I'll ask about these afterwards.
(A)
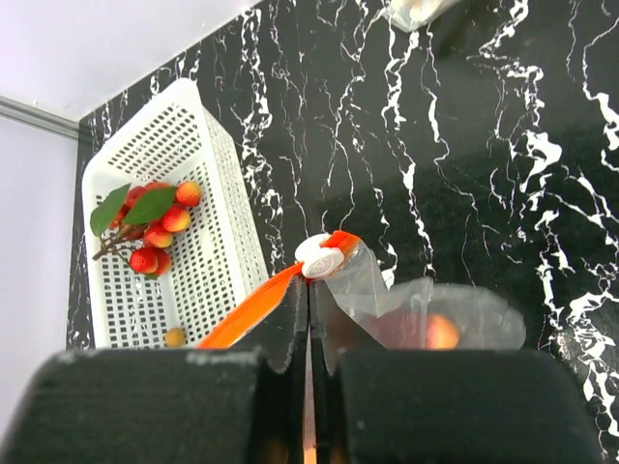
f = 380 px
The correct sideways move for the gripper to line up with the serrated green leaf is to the left.
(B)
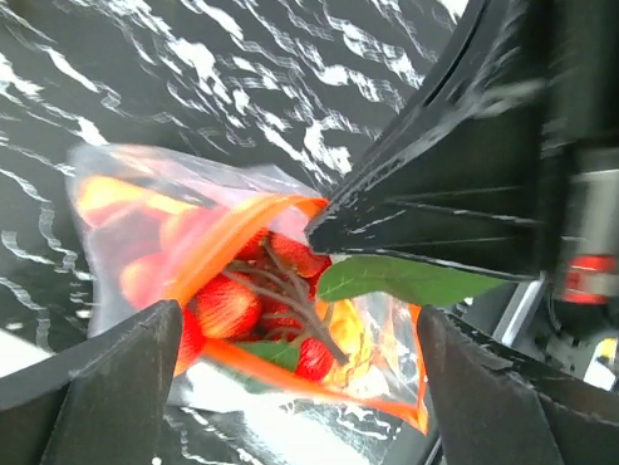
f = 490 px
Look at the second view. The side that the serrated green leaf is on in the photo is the right.
